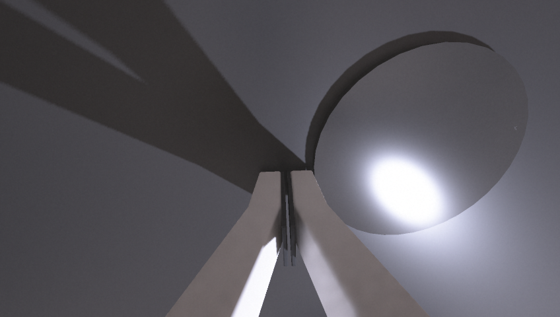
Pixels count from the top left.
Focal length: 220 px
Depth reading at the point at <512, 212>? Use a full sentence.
From where the picture was taken, the point at <512, 212> is about 0.113 m away.
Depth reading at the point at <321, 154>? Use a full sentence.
From where the picture was taken, the point at <321, 154> is about 0.088 m away.
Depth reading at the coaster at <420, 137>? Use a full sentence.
From where the picture was taken, the coaster at <420, 137> is about 0.087 m away.
